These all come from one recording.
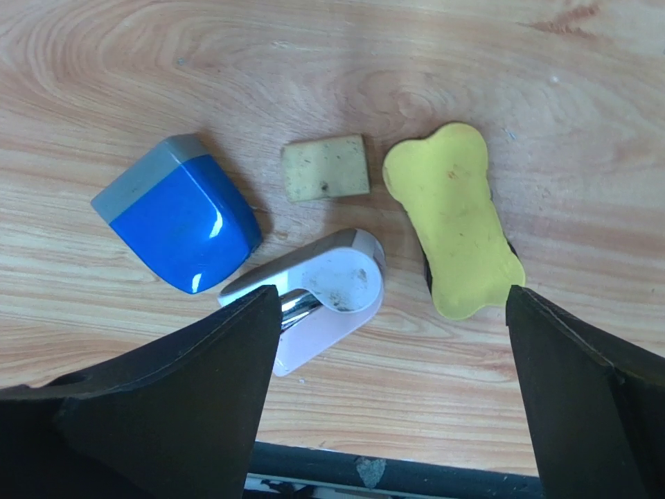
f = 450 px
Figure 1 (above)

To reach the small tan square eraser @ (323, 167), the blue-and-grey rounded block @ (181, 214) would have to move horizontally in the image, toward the right.
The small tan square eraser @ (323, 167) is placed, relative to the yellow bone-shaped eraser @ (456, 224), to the left in this shot.
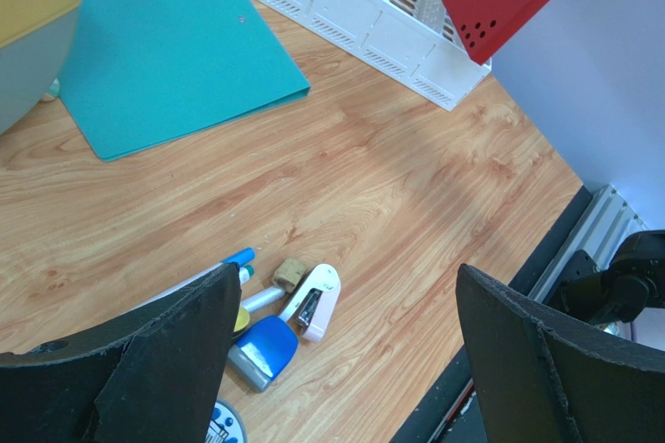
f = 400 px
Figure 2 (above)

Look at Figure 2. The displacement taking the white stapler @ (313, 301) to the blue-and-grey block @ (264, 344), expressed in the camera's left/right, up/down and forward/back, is 0.035 metres to the left, 0.027 metres down and 0.037 metres back.
